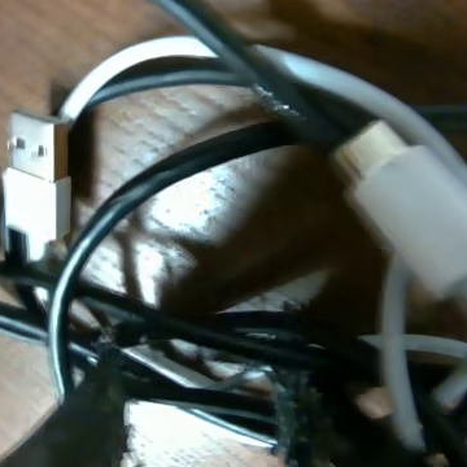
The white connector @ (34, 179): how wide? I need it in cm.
About 1.6 cm.

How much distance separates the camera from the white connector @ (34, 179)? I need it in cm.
About 9.4 cm.

